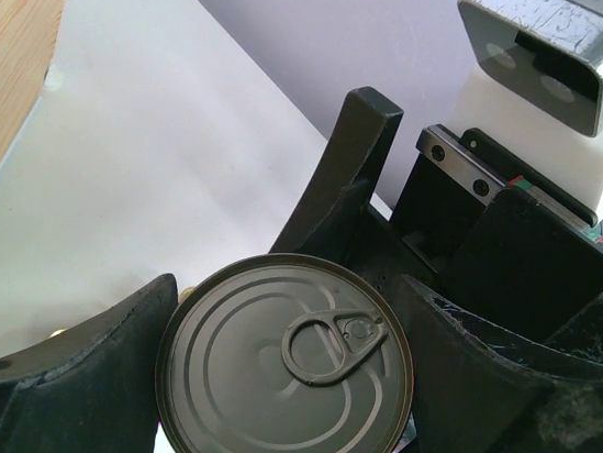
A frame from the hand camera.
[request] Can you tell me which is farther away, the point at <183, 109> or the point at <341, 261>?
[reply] The point at <183, 109>.
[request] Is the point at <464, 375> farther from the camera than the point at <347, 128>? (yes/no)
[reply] No.
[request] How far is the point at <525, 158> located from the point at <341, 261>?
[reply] 9.0cm.
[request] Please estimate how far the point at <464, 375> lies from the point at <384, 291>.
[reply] 10.3cm.
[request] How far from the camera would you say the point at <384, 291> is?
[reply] 19.0cm.
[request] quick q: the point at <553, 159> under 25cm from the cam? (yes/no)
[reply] Yes.
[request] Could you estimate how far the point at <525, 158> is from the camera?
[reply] 14.1cm.
